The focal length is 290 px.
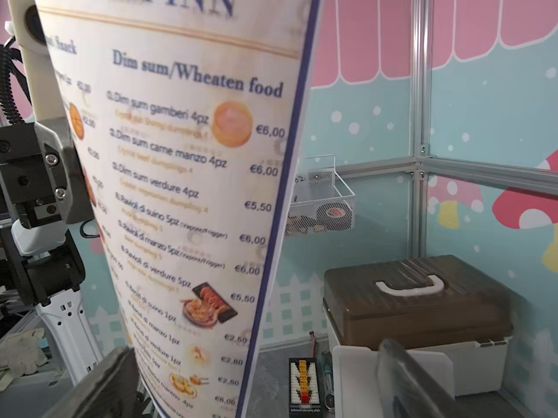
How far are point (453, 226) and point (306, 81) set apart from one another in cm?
81.5

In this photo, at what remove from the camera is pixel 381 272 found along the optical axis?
2.228ft

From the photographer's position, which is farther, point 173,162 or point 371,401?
point 371,401

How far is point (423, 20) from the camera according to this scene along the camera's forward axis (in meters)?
0.745

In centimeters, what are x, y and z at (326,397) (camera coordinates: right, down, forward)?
(9.7, 37.1, 63.1)

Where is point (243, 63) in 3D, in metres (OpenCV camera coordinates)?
(-0.009, -0.032, 0.067)

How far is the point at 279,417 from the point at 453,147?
0.688 meters

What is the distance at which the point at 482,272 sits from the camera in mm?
655

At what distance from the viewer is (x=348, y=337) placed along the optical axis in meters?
0.583

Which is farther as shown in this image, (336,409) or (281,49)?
(336,409)

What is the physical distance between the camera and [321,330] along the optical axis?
89.8 centimetres

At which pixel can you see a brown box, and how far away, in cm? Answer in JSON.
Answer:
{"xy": [414, 298], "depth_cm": 59.2}

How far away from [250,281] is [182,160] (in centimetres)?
4.3

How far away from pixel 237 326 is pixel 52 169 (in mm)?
162

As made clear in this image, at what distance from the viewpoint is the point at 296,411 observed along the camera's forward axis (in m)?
0.600

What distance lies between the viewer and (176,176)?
0.080 m

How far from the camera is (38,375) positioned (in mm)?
728
